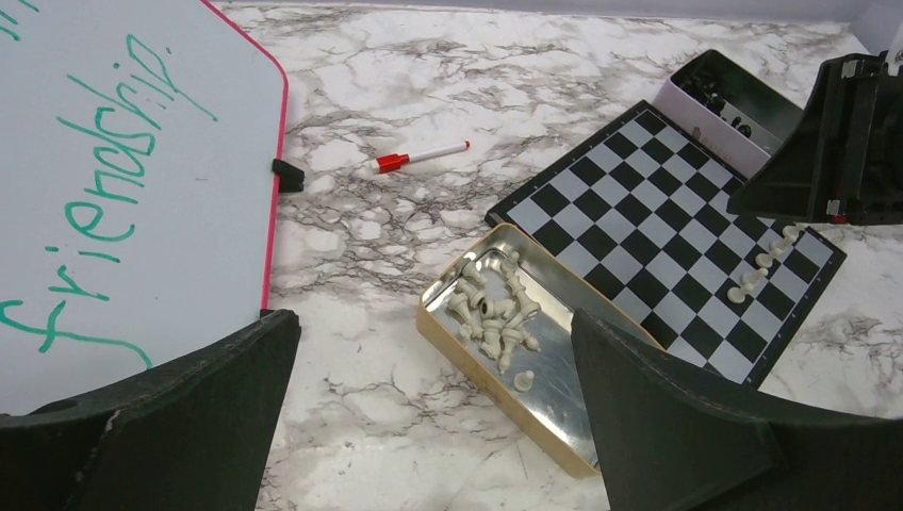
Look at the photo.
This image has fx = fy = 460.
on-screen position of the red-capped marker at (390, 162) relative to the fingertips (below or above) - Above.
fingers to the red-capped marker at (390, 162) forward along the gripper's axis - 29.7 cm.
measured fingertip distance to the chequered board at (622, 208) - 38.1 cm.
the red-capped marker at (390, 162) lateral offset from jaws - 5.7 cm left.
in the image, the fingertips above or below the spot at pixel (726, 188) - Below.
